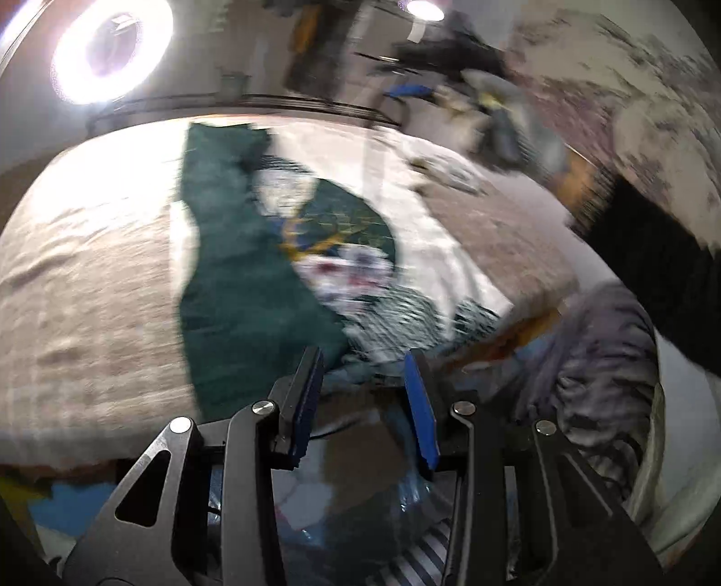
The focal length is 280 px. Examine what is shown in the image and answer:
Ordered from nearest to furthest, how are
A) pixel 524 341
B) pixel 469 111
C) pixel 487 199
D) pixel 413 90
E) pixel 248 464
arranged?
pixel 248 464
pixel 469 111
pixel 413 90
pixel 487 199
pixel 524 341

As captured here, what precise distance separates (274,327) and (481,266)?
0.298 meters

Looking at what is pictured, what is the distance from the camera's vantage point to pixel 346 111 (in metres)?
1.112

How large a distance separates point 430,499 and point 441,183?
2.127 ft

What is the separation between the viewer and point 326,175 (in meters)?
0.408

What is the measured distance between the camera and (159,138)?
1.198 feet

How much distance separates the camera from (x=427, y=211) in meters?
0.433

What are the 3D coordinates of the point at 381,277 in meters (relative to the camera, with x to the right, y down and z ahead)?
(0.022, -0.016, 0.292)

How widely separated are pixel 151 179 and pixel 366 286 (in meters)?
0.339

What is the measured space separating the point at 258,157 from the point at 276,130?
165 millimetres

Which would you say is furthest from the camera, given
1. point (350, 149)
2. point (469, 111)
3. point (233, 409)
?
point (350, 149)

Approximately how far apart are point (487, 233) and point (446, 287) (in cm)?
22.1

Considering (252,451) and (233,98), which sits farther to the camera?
(233,98)

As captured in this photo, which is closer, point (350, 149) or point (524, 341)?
point (350, 149)

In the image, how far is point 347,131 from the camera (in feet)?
1.965

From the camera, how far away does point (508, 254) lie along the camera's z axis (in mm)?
440

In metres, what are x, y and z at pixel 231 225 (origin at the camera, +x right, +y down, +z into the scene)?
(-0.138, -0.071, 0.272)

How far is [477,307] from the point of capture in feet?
1.019

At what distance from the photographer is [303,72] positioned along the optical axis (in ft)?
2.701

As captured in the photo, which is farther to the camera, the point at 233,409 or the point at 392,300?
the point at 392,300

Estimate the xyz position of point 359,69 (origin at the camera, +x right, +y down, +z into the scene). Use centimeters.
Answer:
(-0.7, -129.8, 124.8)

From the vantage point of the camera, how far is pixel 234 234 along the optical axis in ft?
0.870
